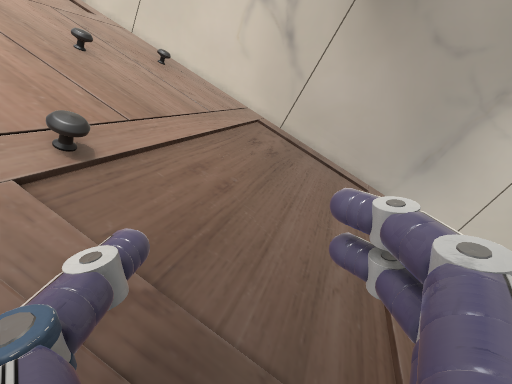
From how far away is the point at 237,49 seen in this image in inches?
32.07

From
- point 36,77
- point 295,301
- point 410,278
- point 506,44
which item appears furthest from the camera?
point 506,44

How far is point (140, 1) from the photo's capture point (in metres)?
0.863

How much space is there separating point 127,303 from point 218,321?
6.6cm

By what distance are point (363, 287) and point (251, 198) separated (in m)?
0.182

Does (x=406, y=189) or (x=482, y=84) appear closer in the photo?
(x=482, y=84)

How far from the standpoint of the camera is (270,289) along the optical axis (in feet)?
0.830

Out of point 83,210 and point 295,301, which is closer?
point 83,210

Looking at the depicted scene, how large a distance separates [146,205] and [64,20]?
1.952 feet

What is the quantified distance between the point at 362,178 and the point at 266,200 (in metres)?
0.526

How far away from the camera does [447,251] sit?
2.72 inches

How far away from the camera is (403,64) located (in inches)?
27.35

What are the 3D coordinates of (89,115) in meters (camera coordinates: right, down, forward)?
(-0.202, -0.093, 0.327)

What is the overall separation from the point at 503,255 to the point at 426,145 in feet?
2.610

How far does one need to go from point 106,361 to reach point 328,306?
203 millimetres

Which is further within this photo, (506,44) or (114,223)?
(506,44)

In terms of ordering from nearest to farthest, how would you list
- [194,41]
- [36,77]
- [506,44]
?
[36,77]
[506,44]
[194,41]

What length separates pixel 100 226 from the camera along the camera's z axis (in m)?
0.217

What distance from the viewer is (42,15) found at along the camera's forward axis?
543 millimetres

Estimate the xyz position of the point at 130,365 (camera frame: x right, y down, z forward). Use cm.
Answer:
(-6.8, 9.3, 14.5)

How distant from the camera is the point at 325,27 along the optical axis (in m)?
0.724

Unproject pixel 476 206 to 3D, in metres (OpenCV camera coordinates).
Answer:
(0.608, 0.040, 0.744)

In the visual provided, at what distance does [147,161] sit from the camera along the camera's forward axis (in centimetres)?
32.3
